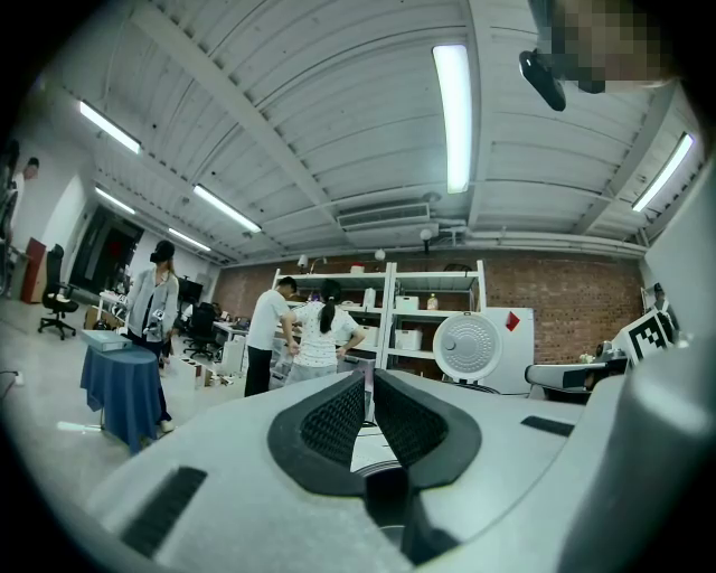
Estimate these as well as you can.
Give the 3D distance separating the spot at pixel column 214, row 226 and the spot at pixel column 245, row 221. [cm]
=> 185.6
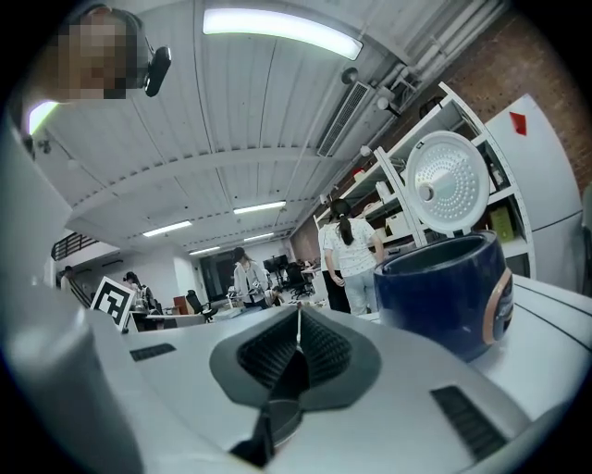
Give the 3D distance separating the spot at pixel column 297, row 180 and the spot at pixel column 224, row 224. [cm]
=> 263.9
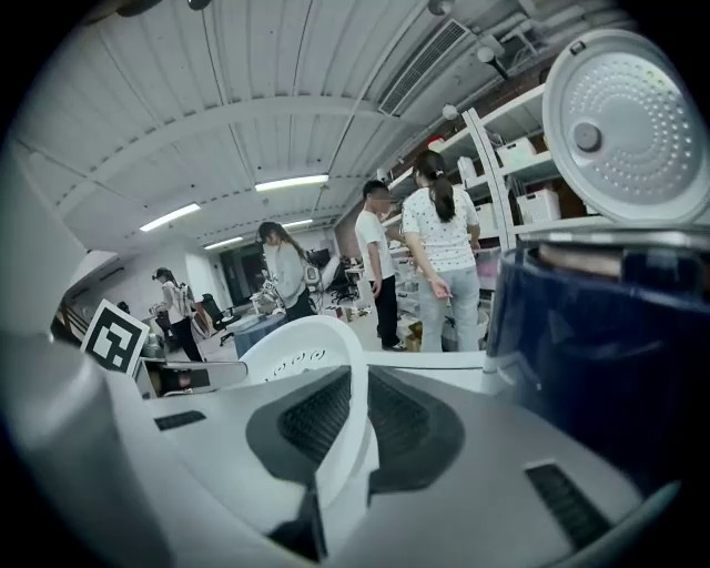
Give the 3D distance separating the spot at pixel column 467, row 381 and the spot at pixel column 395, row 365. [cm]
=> 14.1
